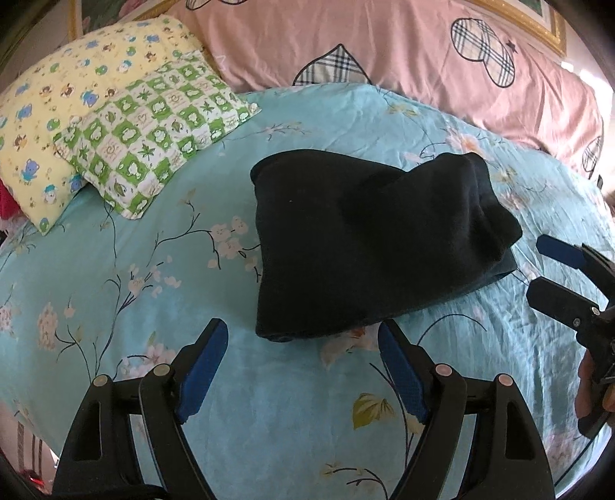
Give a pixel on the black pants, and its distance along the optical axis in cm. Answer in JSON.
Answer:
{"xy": [369, 239], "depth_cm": 15.2}

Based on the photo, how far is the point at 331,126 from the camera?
37.4 centimetres

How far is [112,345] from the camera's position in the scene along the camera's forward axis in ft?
0.517

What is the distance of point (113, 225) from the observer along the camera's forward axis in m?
0.258

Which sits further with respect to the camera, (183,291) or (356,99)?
(356,99)

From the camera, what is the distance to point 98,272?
208 millimetres

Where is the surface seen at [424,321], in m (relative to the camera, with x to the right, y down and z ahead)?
(0.101, 0.053, 0.173)

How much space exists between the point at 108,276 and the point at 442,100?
0.685 metres

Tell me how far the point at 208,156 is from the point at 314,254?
0.306m

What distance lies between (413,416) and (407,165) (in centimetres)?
31.3

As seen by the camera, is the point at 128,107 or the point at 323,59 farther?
the point at 323,59

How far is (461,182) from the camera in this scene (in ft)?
0.524

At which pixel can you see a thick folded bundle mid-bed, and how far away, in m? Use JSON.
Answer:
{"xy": [154, 277], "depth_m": 0.206}

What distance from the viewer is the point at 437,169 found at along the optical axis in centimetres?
17.2

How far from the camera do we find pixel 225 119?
1.240ft

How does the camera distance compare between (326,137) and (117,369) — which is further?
(326,137)

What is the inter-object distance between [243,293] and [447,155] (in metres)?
0.234

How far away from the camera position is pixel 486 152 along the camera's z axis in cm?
33.4

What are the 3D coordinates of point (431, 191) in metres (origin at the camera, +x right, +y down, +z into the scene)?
(0.102, -0.052, 0.161)
